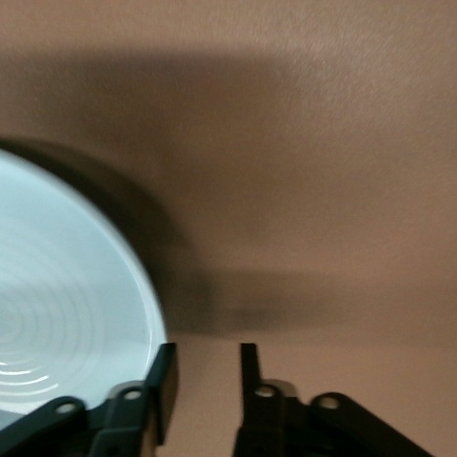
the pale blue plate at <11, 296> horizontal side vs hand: Left.
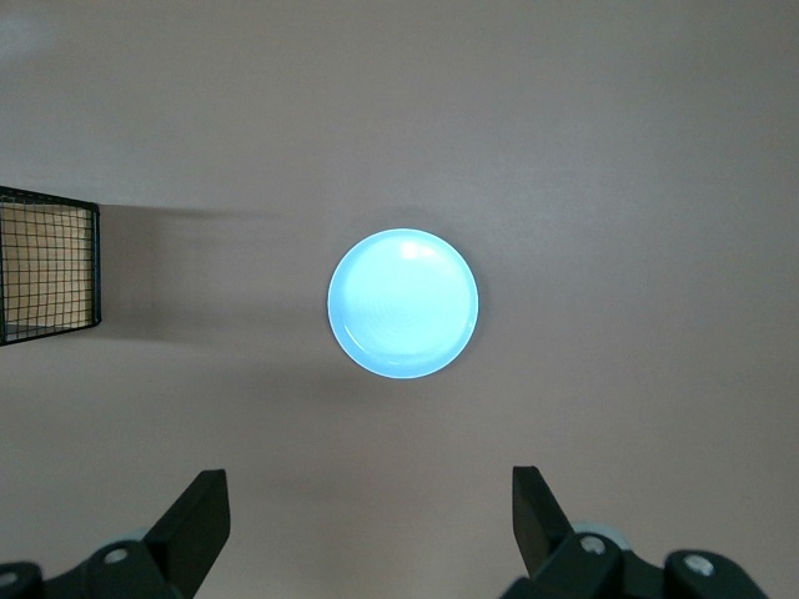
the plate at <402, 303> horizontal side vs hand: Right.
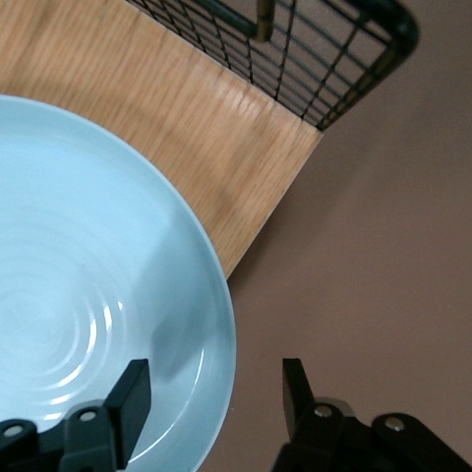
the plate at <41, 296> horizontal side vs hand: Left.
